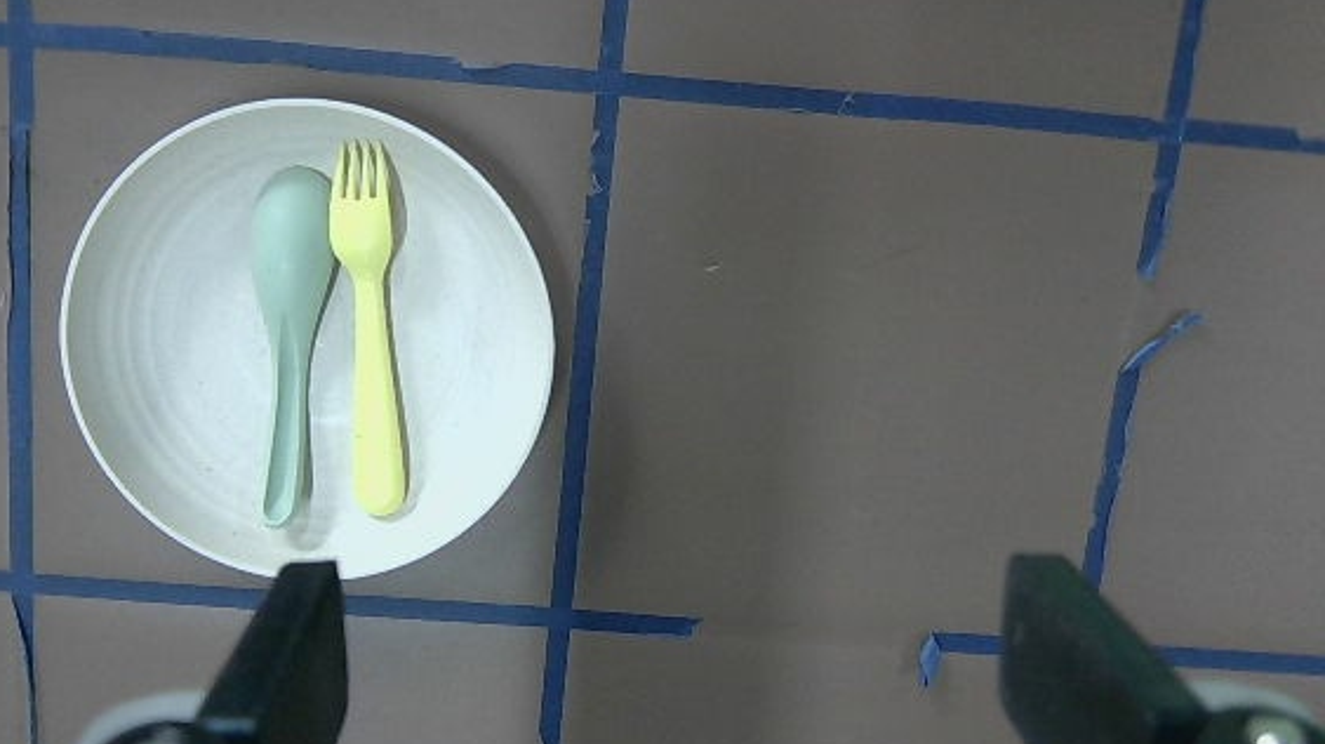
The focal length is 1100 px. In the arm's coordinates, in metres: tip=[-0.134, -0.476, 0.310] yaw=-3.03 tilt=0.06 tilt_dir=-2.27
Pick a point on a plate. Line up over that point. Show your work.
Plate: at (161, 326)
Where the gripper would land: (601, 294)
Offset right in the picture ≈ -0.182 m
Offset up in the picture ≈ -0.009 m
Picture right, in the arm's axes = (cos(yaw), sin(yaw)) = (cos(-3.03), sin(-3.03)) = (-0.994, -0.111)
Picture up, in the arm's axes = (-sin(yaw), cos(yaw)) = (0.111, -0.994)
Move = offset right * picture right + offset up * picture up = -0.182 * (-0.994, -0.111) + (-0.009) * (0.111, -0.994) = (0.180, 0.029) m
Target = tip + move = (-0.134, -0.476) + (0.180, 0.029) = (0.046, -0.447) m
Length of the move = sqrt(0.180^2 + 0.029^2) = 0.182 m
Already lined up (within 0.02 m)? 0.182 >= 0.02, so no
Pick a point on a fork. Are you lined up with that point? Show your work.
Fork: at (361, 184)
Where the gripper would land: (601, 294)
Offset right in the picture ≈ -0.095 m
Offset up in the picture ≈ 0.048 m
Picture right, in the arm's axes = (cos(yaw), sin(yaw)) = (cos(-3.03), sin(-3.03)) = (-0.994, -0.111)
Picture up, in the arm's axes = (-sin(yaw), cos(yaw)) = (0.111, -0.994)
Move = offset right * picture right + offset up * picture up = -0.095 * (-0.994, -0.111) + 0.048 * (0.111, -0.994) = (0.100, -0.037) m
Target = tip + move = (-0.134, -0.476) + (0.100, -0.037) = (-0.034, -0.513) m
Length of the move = sqrt(0.100^2 + (-0.037)^2) = 0.107 m
Lined up (within 0.02 m)? 0.107 >= 0.02, so no
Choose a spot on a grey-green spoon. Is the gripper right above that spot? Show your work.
Grey-green spoon: at (293, 243)
Where the gripper would land: (601, 294)
Offset right in the picture ≈ -0.123 m
Offset up in the picture ≈ 0.025 m
Picture right, in the arm's axes = (cos(yaw), sin(yaw)) = (cos(-3.03), sin(-3.03)) = (-0.994, -0.111)
Picture up, in the arm's axes = (-sin(yaw), cos(yaw)) = (0.111, -0.994)
Move = offset right * picture right + offset up * picture up = -0.123 * (-0.994, -0.111) + 0.025 * (0.111, -0.994) = (0.125, -0.011) m
Target = tip + move = (-0.134, -0.476) + (0.125, -0.011) = (-0.009, -0.487) m
Length of the move = sqrt(0.125^2 + (-0.011)^2) = 0.125 m
Lined up (within 0.02 m)? 0.125 >= 0.02, so no
